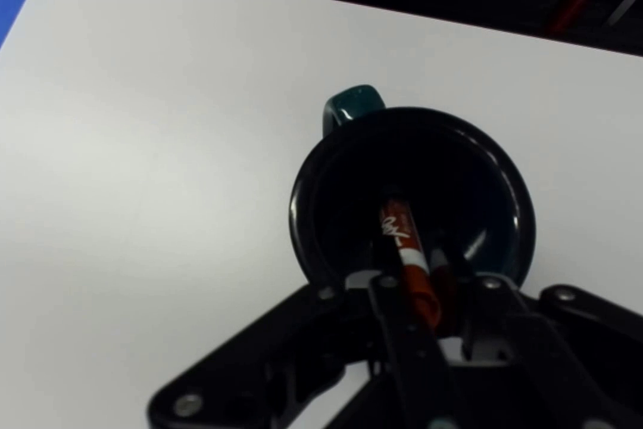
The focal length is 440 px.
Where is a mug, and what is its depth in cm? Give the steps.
Location: (410, 148)
Edge pixels: (292, 190), (524, 183)
Size in pixels = √((524 − 292)² + (190 − 183)²) = 232 px
True size ≈ 10.0 cm
Depth = focal length × true size ÷ size in pixels = 440 × 10.0 ÷ 232 = 19.0 cm
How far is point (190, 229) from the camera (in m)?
0.27
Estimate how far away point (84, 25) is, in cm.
31.1
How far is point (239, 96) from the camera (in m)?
0.30
